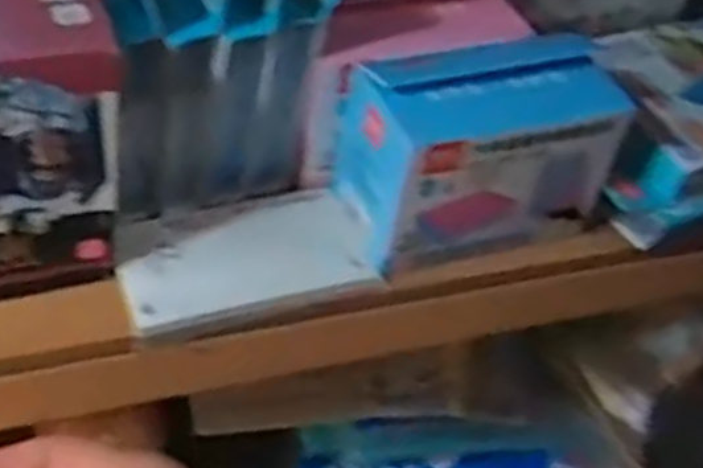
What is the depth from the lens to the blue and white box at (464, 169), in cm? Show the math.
Edges: (332, 154), (617, 154)
Real size across the view ~ 15.1 cm
Apparent size = 617 - 332 = 285 px
Focal length ~ 1000 px
Distance from the camera = focal length * real size / apparent size = 1000 * 15.1 / 285 = 53.0 cm
